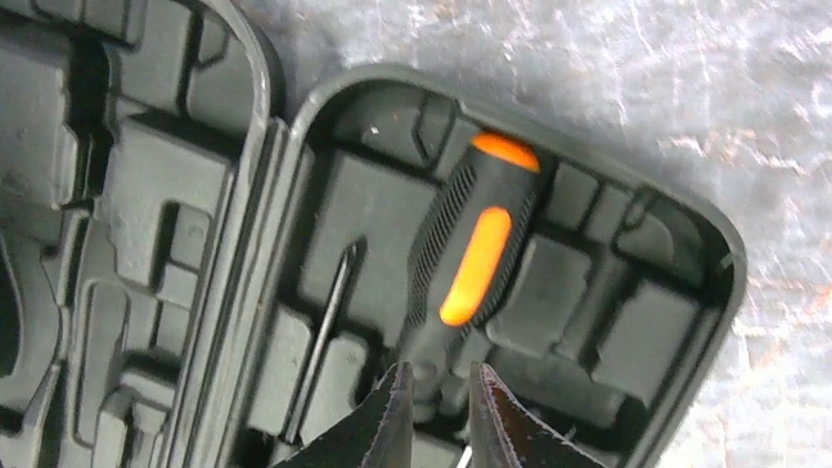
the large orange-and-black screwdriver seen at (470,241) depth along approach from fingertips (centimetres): 4
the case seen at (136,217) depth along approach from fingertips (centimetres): 6
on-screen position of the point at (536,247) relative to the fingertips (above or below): above
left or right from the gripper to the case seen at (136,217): left
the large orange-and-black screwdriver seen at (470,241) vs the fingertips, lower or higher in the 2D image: higher
